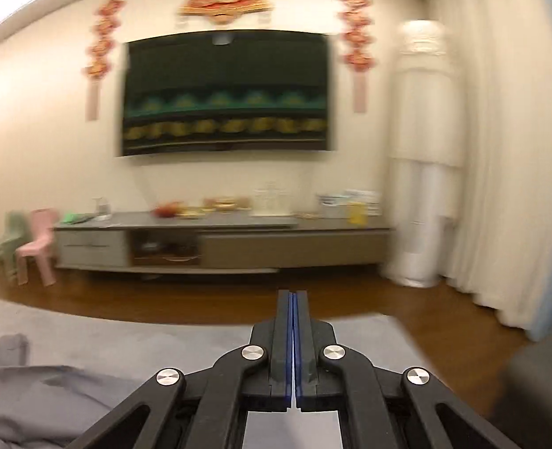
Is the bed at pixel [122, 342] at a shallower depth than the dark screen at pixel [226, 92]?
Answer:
Yes.
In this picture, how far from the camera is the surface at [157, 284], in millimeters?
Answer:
Approximately 1794 millimeters.
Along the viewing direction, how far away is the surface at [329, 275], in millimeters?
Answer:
About 1961 millimeters from the camera.
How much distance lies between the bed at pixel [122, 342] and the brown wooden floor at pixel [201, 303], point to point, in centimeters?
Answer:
roughly 118.5 centimeters
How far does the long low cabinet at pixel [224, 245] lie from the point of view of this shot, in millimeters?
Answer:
1628 millimeters, roughly.
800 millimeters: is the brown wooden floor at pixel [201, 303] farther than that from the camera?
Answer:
Yes.
